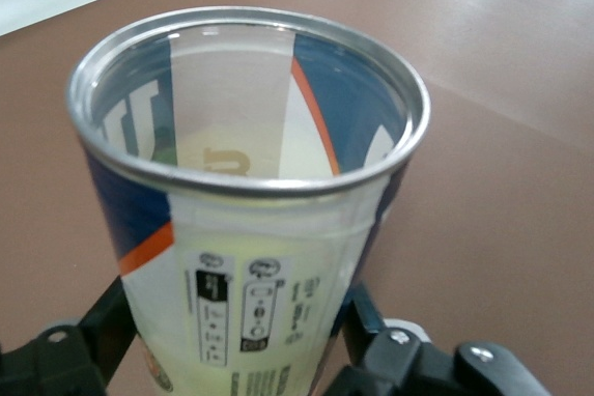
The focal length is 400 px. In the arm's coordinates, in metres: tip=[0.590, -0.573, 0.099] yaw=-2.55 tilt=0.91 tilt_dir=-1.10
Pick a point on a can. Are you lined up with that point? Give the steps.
Can: at (251, 200)
Going straight down, the gripper lands at: (226, 382)
Gap right in the image ≈ -0.005 m (measured parallel to the ground, though from here the point appears right of the landing spot)
Gap up in the image ≈ -0.025 m (measured parallel to the ground, though from here the point appears above the landing spot)
Image right, in the arm's axes = (cos(yaw), sin(yaw)) = (cos(-2.55), sin(-2.55)) = (-0.830, -0.558)
Image up, in the arm's axes = (-sin(yaw), cos(yaw)) = (0.558, -0.830)
Move = gap right × image right + gap up × image up = -0.005 × (-0.830, -0.558) + (-0.025) × (0.558, -0.830) = (-0.010, 0.024) m
New position = tip + move = (0.590, -0.573) + (-0.010, 0.024) = (0.580, -0.549) m
Length of the move = √((-0.010)² + 0.024²) = 0.026 m
Lined up (within 0.02 m)? 0.026 ≥ 0.02, so no
